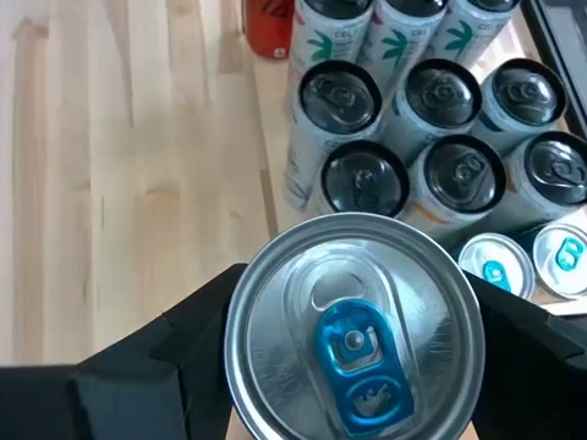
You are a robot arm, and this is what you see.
> How far would the fingers have to move in a straight line to touch the slim energy drink can near (335,102)?
16.6cm
> What vertical offset, in the gripper frame, lies between the red can near (259,23) and the gripper's approach axis?
up: 9.8cm
> how much further forward from the fingertips to the blue-and-silver beverage can near (524,109)
18.0cm
> Tell me the along-axis distance from the gripper's tips to the red can near (259,23).
33.7cm
> Give the two-axis move, ignoring depth, that centers the gripper on the blue-and-silver beverage can near (524,109).
right: 13.2cm, then up: 3.1cm
> Is the red can near (259,23) sitting left or right of the fingertips?
left
